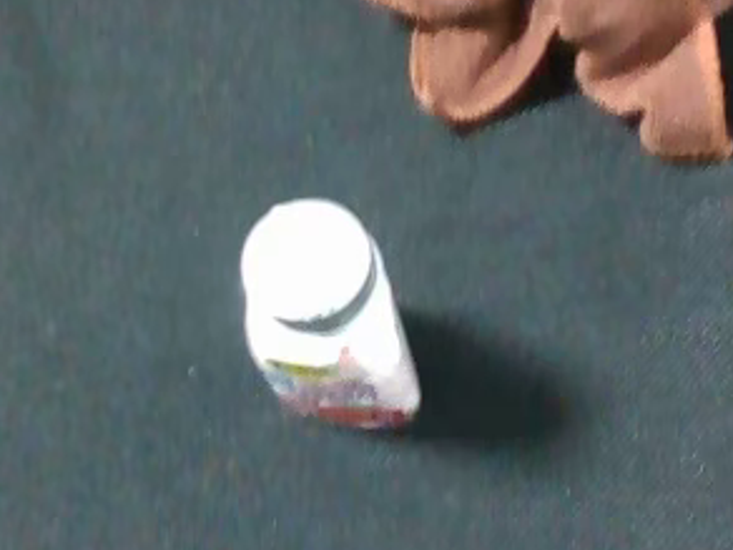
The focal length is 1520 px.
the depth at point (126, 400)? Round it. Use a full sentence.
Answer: In this image, the depth of point (126, 400) is roughly 0.44 m.
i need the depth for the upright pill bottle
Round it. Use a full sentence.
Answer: Along the camera's viewing axis, the upright pill bottle is 0.36 m out.
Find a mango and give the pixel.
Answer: I can't answer that: there isn't a mango in the photo.
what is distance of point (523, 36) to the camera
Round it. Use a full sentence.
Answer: Point (523, 36) lies at roughly 0.46 m from the camera.
